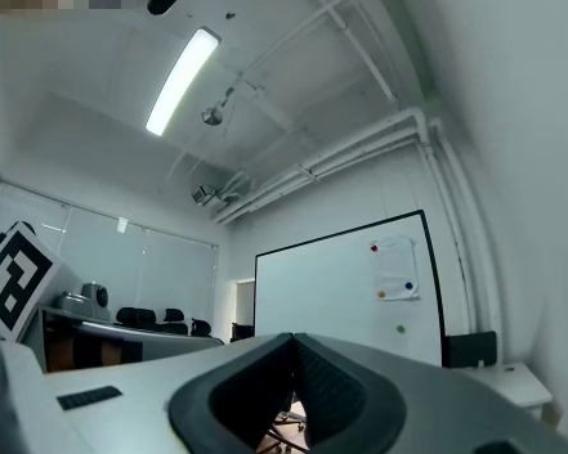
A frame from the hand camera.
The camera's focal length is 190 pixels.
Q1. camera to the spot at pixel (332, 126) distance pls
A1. 238.6 centimeters.

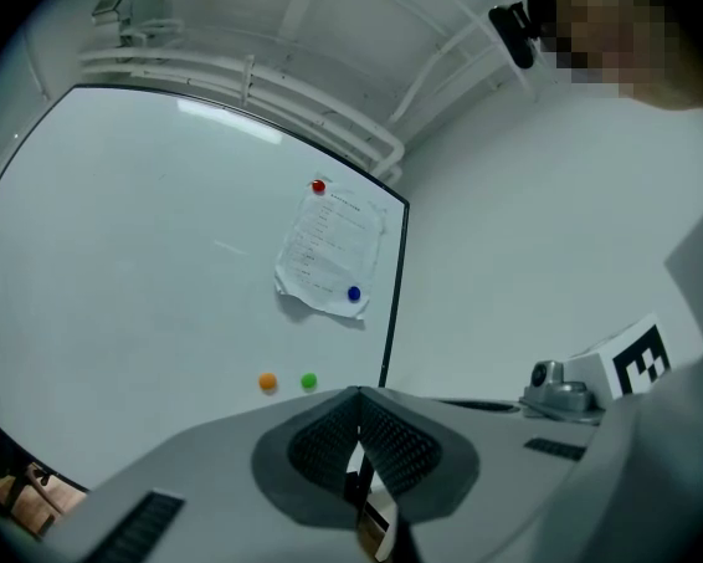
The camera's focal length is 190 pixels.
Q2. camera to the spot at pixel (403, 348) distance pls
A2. 117.6 centimeters.

